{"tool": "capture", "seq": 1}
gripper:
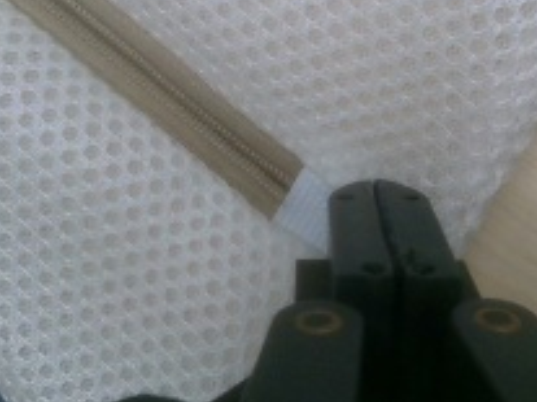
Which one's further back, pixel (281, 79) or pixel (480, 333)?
pixel (281, 79)

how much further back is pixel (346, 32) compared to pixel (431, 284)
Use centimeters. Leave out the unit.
3.3

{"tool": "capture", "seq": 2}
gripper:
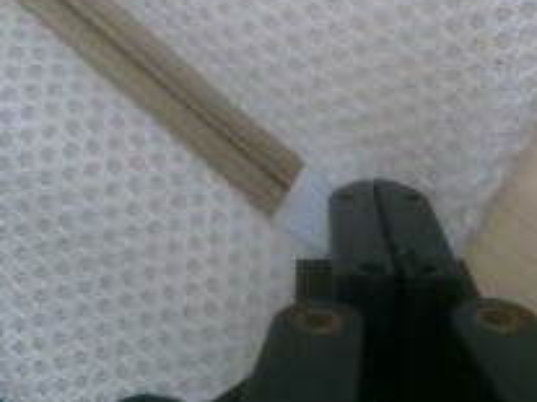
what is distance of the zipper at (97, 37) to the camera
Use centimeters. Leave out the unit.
10.2

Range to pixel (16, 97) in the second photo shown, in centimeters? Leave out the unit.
9.9

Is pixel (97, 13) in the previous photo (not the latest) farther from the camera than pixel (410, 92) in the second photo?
Yes

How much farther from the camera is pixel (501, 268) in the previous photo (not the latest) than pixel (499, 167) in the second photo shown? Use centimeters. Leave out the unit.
2.2

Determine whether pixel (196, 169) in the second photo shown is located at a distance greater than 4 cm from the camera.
Yes

